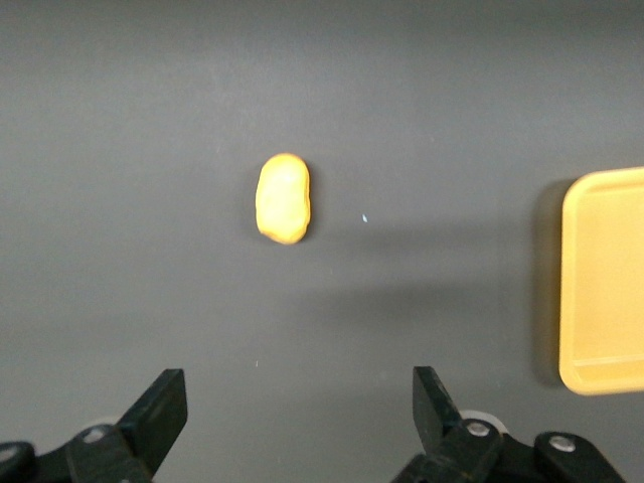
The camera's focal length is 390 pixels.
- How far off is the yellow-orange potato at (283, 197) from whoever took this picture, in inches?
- 15.8 inches
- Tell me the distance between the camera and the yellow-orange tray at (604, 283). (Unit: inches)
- 18.0 inches
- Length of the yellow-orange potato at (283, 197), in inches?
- 3.7 inches
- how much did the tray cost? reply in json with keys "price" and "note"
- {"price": null, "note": "can't tell the price from a photo"}
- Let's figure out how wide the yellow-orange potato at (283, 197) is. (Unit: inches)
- 2.3 inches
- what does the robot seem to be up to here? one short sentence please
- it looks like the gripper is getting ready to pick something up from the grey surface.
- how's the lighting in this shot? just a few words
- soft and a bit dim, with gentle shadows
